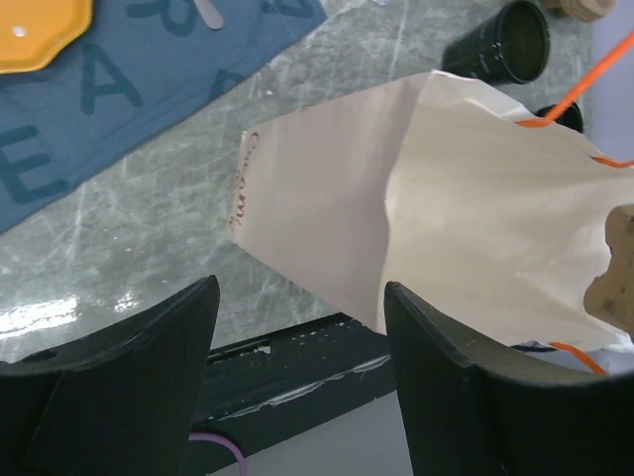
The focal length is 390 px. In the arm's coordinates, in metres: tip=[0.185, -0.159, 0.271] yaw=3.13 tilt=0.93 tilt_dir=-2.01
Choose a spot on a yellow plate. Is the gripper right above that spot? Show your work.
Yellow plate: at (36, 27)
Going straight down, the gripper lands at: (181, 241)
Offset right in the picture ≈ -0.110 m
Offset up in the picture ≈ 0.172 m
Picture right, in the arm's axes = (cos(yaw), sin(yaw)) = (cos(3.13), sin(3.13)) = (-1.000, 0.012)
Picture up, in the arm's axes = (-sin(yaw), cos(yaw)) = (-0.012, -1.000)
Move = offset right * picture right + offset up * picture up = -0.110 * (-1.000, 0.012) + 0.172 * (-0.012, -1.000) = (0.108, -0.173) m
Target = tip + move = (0.185, -0.159) + (0.108, -0.173) = (0.293, -0.332) m
Length of the move = sqrt(0.108^2 + (-0.173)^2) = 0.204 m
Lined up (within 0.02 m)? 0.204 >= 0.02, so no
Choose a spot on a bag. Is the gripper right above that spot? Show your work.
Bag: at (369, 195)
Going straight down, the gripper lands at: (181, 241)
Offset right in the picture ≈ 0.056 m
Offset up in the picture ≈ 0.038 m
Picture right, in the arm's axes = (cos(yaw), sin(yaw)) = (cos(3.13), sin(3.13)) = (-1.000, 0.012)
Picture up, in the arm's axes = (-sin(yaw), cos(yaw)) = (-0.012, -1.000)
Move = offset right * picture right + offset up * picture up = 0.056 * (-1.000, 0.012) + 0.038 * (-0.012, -1.000) = (-0.056, -0.037) m
Target = tip + move = (0.185, -0.159) + (-0.056, -0.037) = (0.129, -0.196) m
Length of the move = sqrt((-0.056)^2 + (-0.037)^2) = 0.067 m
Lined up (within 0.02 m)? 0.067 >= 0.02, so no
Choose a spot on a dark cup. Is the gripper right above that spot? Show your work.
Dark cup: at (478, 52)
Going straight down, the gripper lands at: (181, 241)
Offset right in the picture ≈ 0.312 m
Offset up in the picture ≈ 0.214 m
Picture right, in the arm's axes = (cos(yaw), sin(yaw)) = (cos(3.13), sin(3.13)) = (-1.000, 0.012)
Picture up, in the arm's axes = (-sin(yaw), cos(yaw)) = (-0.012, -1.000)
Move = offset right * picture right + offset up * picture up = 0.312 * (-1.000, 0.012) + 0.214 * (-0.012, -1.000) = (-0.315, -0.210) m
Target = tip + move = (0.185, -0.159) + (-0.315, -0.210) = (-0.130, -0.369) m
Length of the move = sqrt((-0.315)^2 + (-0.210)^2) = 0.379 m
Lined up (within 0.02 m)? 0.379 >= 0.02, so no
